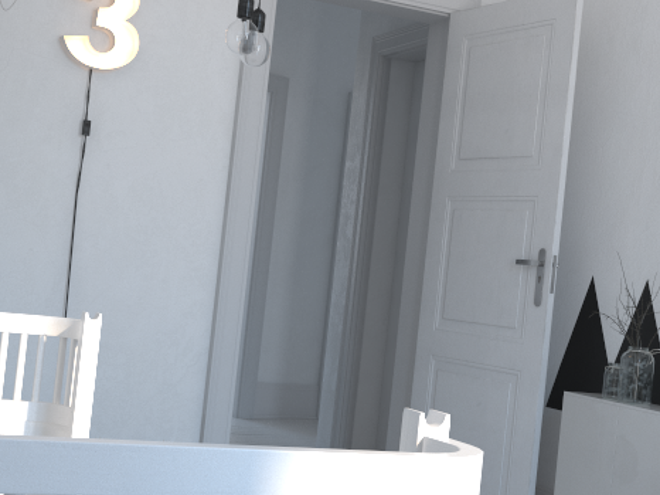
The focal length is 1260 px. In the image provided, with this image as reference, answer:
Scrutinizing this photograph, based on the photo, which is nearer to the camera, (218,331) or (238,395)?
(218,331)

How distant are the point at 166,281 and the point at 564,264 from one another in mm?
1501

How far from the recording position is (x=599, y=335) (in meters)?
4.46

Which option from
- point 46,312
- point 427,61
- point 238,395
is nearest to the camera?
point 46,312

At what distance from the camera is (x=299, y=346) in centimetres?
821

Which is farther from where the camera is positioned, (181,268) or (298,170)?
(298,170)

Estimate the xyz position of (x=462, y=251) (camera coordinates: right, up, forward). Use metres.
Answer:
(0.52, -0.02, 4.91)

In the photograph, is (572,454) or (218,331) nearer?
(572,454)

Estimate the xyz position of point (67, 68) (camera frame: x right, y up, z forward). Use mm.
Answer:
(-956, 650, 4583)

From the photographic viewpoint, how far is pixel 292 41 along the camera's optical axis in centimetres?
805

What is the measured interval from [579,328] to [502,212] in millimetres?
524

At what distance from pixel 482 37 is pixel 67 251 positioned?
5.93 feet

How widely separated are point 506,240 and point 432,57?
1.02 meters

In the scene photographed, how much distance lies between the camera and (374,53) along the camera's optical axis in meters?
6.34

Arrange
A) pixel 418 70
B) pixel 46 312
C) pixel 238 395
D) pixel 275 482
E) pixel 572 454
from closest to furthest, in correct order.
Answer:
1. pixel 275 482
2. pixel 572 454
3. pixel 46 312
4. pixel 418 70
5. pixel 238 395

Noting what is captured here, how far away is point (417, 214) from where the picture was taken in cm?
529

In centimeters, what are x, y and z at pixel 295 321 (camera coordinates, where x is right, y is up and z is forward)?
(-22, -48, 818)

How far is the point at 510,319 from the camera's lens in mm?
4617

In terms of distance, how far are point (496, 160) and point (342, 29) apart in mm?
3728

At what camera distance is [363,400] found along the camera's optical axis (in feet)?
20.5

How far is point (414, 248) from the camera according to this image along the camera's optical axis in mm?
5281

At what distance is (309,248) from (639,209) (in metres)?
4.08

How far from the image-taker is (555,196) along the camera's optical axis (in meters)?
4.47
